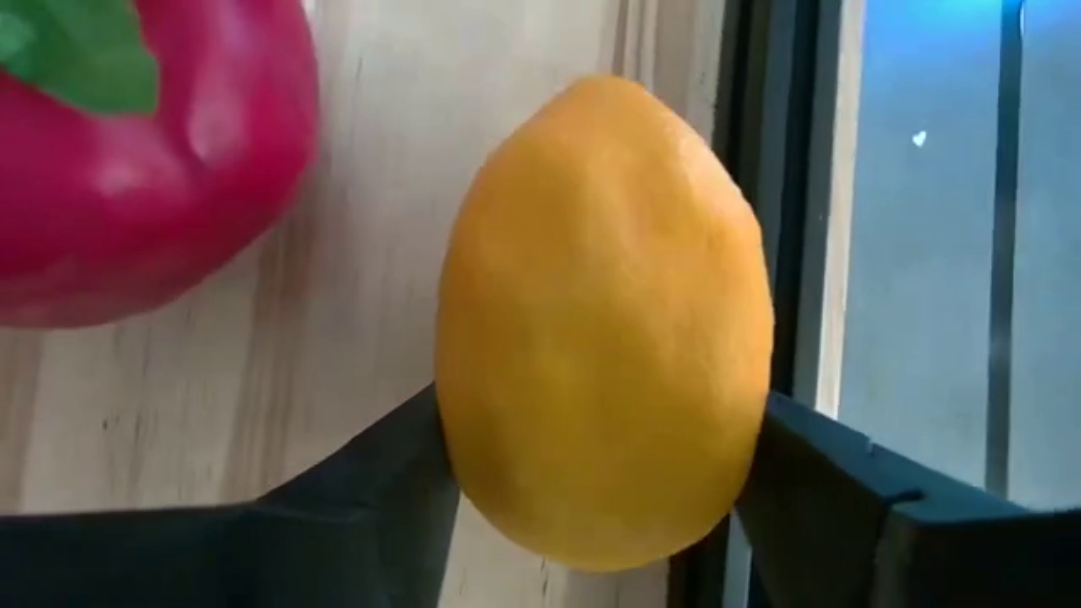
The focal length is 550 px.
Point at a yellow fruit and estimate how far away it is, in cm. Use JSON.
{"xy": [605, 331], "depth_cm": 7.2}
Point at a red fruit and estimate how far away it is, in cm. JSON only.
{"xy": [141, 195], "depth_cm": 5.8}
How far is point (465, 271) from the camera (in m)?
0.078
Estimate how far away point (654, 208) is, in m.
0.073
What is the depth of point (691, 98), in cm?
13.8
